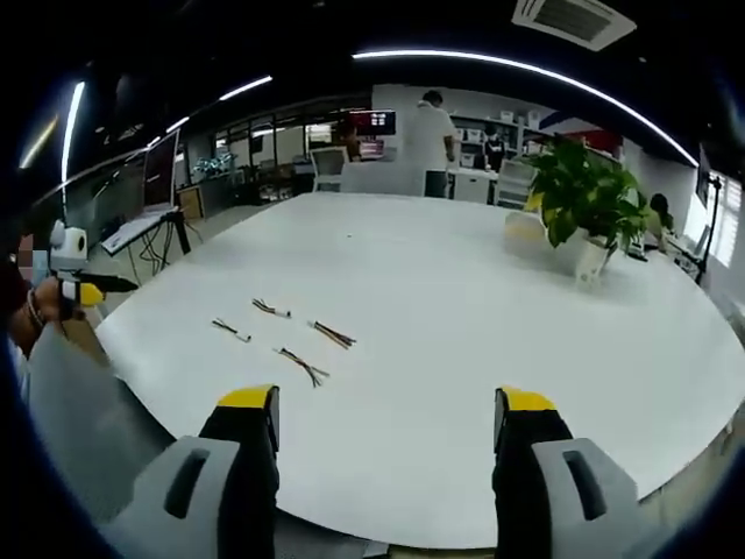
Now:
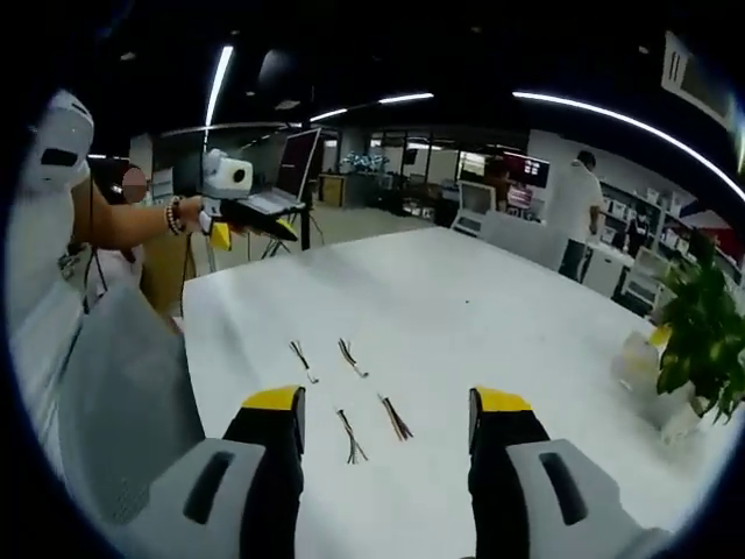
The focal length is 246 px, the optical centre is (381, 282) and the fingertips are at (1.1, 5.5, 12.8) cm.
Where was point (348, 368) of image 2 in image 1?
[270, 316]
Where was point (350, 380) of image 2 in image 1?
[278, 323]
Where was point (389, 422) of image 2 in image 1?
[328, 339]
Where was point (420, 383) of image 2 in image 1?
[339, 302]
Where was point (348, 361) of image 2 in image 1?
[268, 311]
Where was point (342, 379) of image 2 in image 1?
[270, 326]
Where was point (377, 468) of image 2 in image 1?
[340, 381]
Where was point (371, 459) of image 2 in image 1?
[331, 374]
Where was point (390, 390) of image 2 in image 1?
[316, 315]
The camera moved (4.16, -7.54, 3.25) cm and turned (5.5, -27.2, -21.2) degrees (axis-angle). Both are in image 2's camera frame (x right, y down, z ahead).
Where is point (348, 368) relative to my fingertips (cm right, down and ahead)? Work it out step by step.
Match in image 1: (270, 316)
Lens distortion: too large to triangulate
Depth by eye ≈ 35.9 cm
Right of the camera ≈ -5.0 cm
Down from the camera ≈ 13.2 cm
From the fingertips = (right, down, depth) - fingertips = (-5.0, 13.2, 35.9) - (1.1, 5.5, 12.8) = (-6.1, 7.7, 23.1) cm
Between the fingers? no
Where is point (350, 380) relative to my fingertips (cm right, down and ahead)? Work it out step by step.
Match in image 1: (278, 323)
Lens distortion: too large to triangulate
Depth by eye ≈ 33.8 cm
Right of the camera ≈ -4.4 cm
Down from the camera ≈ 14.3 cm
From the fingertips = (right, down, depth) - fingertips = (-4.4, 14.3, 33.8) - (1.1, 5.5, 12.8) = (-5.5, 8.8, 21.0) cm
Between the fingers? no
